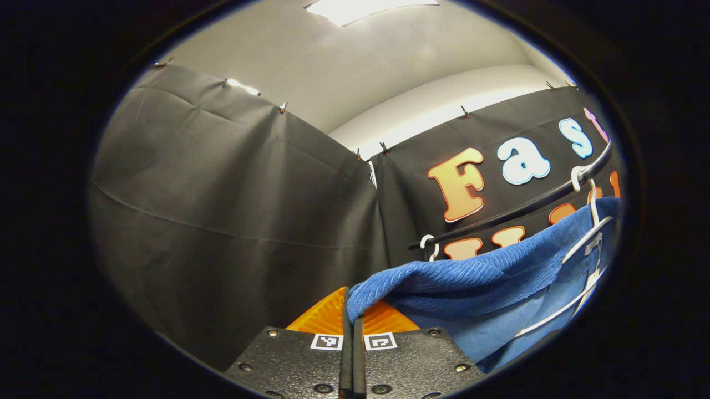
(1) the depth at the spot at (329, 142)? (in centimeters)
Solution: 95.2
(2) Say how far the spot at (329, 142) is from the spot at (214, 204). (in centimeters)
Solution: 73.8
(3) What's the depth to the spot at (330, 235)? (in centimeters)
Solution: 68.3
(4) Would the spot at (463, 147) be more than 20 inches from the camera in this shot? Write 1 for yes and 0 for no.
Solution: 1
